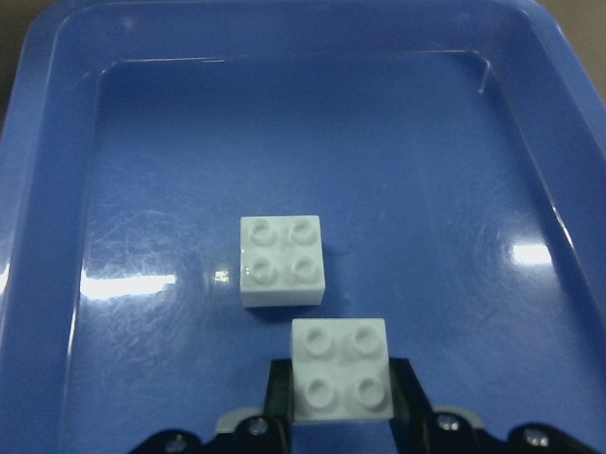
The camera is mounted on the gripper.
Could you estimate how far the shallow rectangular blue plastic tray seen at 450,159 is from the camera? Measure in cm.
Roughly 22.6 cm.
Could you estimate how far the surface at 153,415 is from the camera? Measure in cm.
Roughly 16.3 cm.
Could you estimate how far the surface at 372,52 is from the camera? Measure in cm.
Roughly 25.8 cm.
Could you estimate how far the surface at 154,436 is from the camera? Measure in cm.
Roughly 10.7 cm.
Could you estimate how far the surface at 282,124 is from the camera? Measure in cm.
Roughly 23.0 cm.
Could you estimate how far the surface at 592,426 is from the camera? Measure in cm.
Roughly 17.0 cm.
